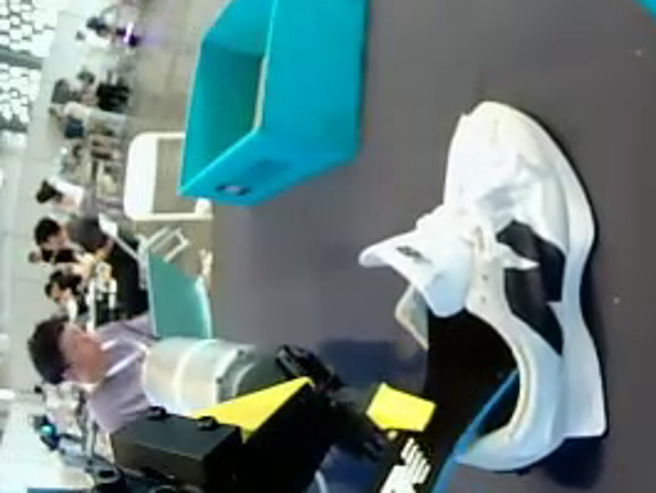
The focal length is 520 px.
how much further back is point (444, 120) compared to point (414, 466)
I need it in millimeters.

206 millimetres

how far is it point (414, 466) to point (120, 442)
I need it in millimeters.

263 millimetres

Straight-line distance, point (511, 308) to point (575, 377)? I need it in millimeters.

77 millimetres

